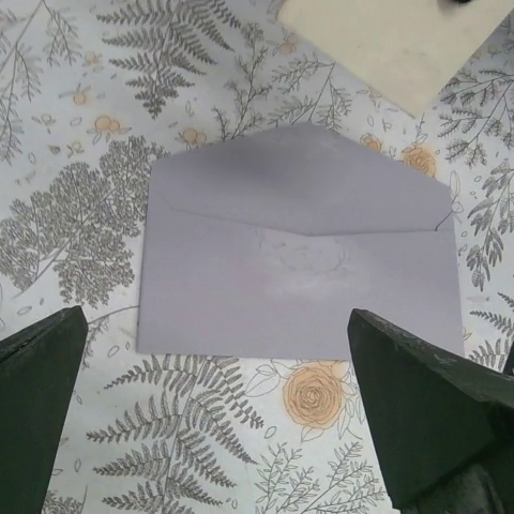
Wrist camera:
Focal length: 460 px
the grey envelope at (301,229), width
Reply in plain English.
The span of the grey envelope at (301,229) from edge to edge is 21.9 cm.
How far into the scene is the grey envelope at (301,229), counting from the camera? Reply in plain English.
Relative to the camera, the grey envelope at (301,229) sits at a depth of 31.5 cm.
